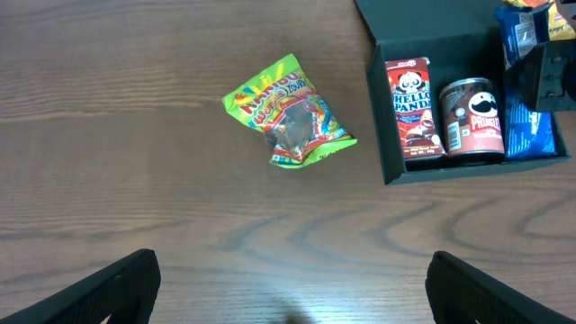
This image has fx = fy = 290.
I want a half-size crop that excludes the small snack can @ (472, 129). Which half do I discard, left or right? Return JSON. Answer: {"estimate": "right"}
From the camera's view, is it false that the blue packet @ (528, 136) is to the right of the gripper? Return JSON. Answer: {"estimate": "no"}
